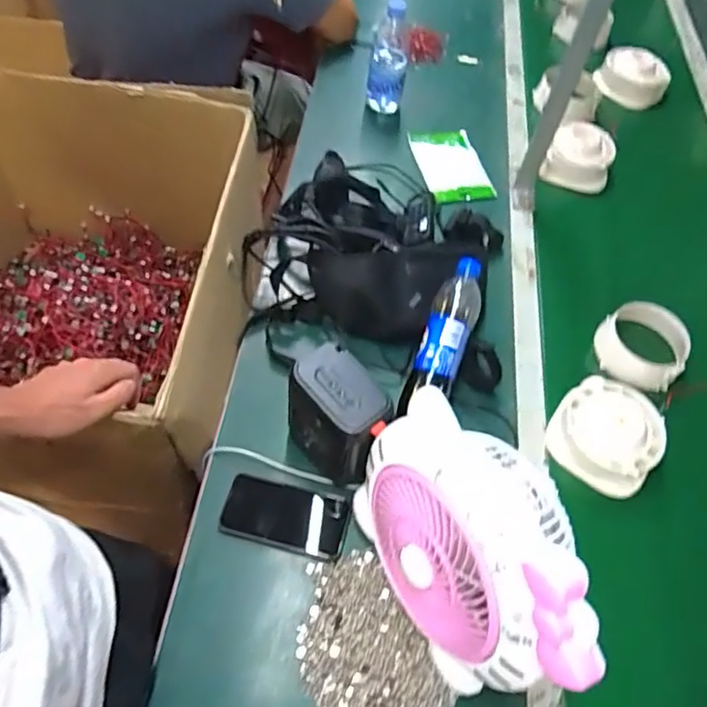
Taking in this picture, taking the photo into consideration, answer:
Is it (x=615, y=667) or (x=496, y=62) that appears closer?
(x=615, y=667)

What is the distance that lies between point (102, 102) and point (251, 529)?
2.175 feet

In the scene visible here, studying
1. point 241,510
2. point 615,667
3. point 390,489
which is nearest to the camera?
point 390,489

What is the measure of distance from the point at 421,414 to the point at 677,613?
78.3cm

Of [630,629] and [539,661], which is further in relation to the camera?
[630,629]

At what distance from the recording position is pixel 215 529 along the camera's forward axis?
71.2cm

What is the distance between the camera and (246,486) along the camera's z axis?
721 millimetres

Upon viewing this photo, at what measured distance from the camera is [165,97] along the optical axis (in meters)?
0.868

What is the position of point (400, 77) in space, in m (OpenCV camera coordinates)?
(0.087, -0.510, 1.071)

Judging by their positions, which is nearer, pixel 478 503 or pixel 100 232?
pixel 478 503

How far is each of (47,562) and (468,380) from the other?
57.1 centimetres

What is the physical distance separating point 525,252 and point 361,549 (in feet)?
1.878

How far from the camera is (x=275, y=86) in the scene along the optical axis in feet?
4.683

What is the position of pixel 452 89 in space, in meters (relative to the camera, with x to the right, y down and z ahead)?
(0.219, -0.583, 1.283)

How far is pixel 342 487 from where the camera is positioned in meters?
0.729

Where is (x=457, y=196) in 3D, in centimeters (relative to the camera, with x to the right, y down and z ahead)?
(18.3, -27.5, 102.0)

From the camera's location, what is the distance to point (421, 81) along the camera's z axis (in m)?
1.298

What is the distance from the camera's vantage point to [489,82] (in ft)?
4.269

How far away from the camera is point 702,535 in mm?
1020

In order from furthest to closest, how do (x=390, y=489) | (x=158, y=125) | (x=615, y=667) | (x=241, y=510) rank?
1. (x=615, y=667)
2. (x=158, y=125)
3. (x=241, y=510)
4. (x=390, y=489)

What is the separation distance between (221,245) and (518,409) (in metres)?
0.461

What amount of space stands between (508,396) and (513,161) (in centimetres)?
50.7

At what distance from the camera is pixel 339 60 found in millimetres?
1199
